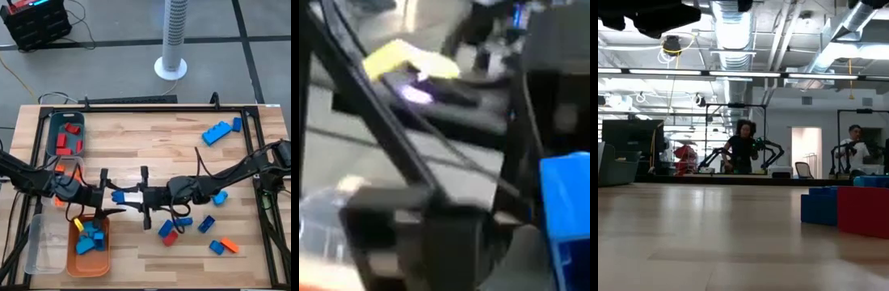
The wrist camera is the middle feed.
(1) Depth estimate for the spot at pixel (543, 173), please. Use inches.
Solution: 3.3 in
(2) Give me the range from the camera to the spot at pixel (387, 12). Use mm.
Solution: 4679 mm
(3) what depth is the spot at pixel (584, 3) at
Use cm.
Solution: 15.9 cm
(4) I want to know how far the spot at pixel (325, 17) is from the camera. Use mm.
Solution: 457 mm
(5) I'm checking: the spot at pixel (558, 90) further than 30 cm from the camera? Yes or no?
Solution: no
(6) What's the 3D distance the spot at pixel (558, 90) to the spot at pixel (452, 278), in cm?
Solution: 6.8 cm
